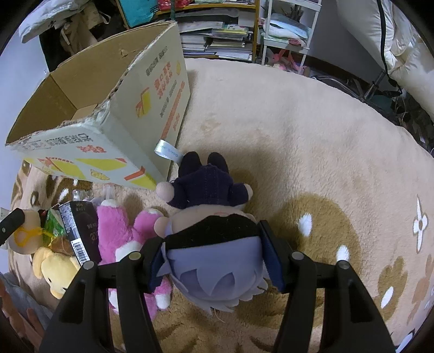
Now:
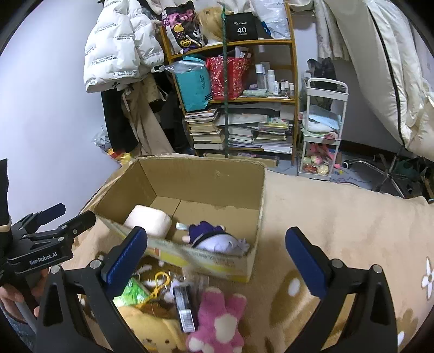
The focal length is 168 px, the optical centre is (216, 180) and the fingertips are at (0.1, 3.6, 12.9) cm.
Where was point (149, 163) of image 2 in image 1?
[58, 72]
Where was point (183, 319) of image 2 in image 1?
[77, 252]
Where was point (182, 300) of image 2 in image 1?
[75, 224]
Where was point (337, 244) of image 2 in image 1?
[303, 138]
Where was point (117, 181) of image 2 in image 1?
[27, 104]
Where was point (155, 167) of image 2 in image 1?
[65, 74]
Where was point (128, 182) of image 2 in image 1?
[39, 102]
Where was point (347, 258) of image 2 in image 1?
[320, 161]
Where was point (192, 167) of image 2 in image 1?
[95, 55]
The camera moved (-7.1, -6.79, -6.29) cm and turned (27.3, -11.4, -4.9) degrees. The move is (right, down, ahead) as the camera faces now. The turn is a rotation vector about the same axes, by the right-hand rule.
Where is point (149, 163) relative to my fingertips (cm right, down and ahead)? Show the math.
Same point in image 1: (58, 72)
Lens distortion: too large to triangulate
Estimated depth ≈ 30.4 cm
Right of the camera ≈ -12.9 cm
Down from the camera ≈ -3.2 cm
From the fingertips = (right, down, depth) - fingertips = (-12.9, -3.2, 30.4) - (0.1, 3.6, 12.9) = (-13.0, -6.8, 17.5) cm
Between the fingers? no
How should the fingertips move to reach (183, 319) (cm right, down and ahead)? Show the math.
Same point in image 1: (77, 252)
Lens distortion: too large to triangulate
Estimated depth ≈ 14.4 cm
Right of the camera ≈ -3.8 cm
Down from the camera ≈ 16.3 cm
From the fingertips = (right, down, depth) - fingertips = (-3.8, 16.3, 14.4) - (0.1, 3.6, 12.9) = (-3.9, 12.7, 1.5) cm
Between the fingers? no
